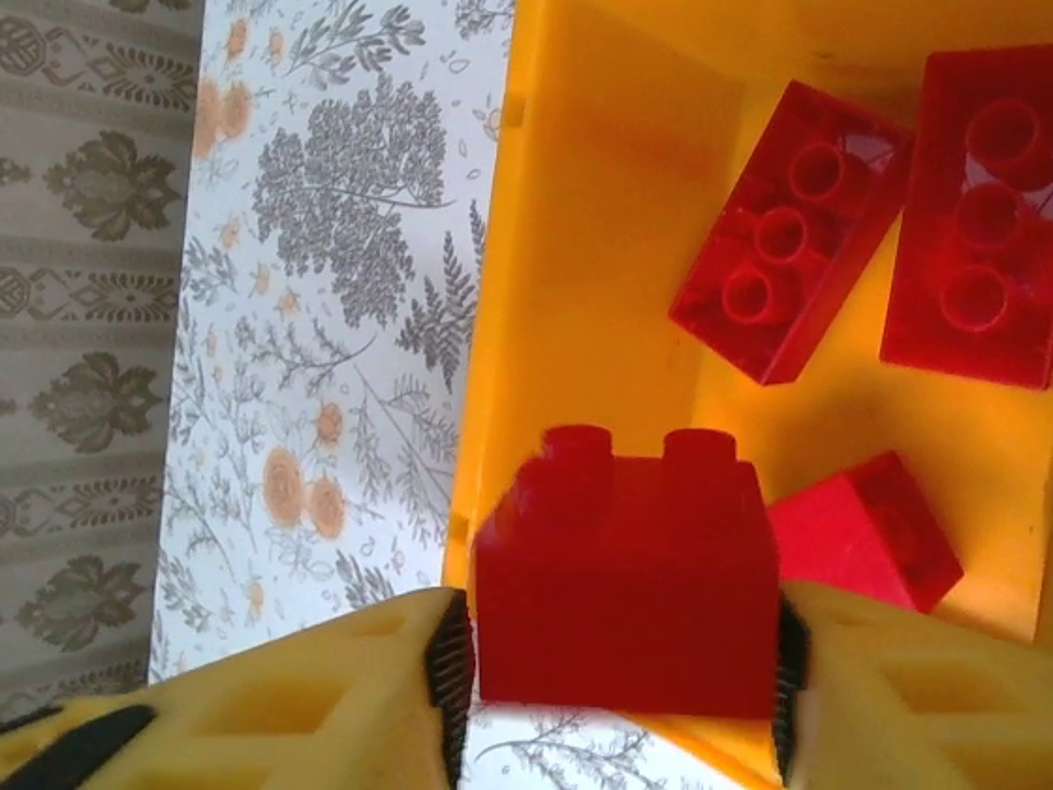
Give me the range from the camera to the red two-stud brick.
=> 80 mm
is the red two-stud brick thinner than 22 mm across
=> no
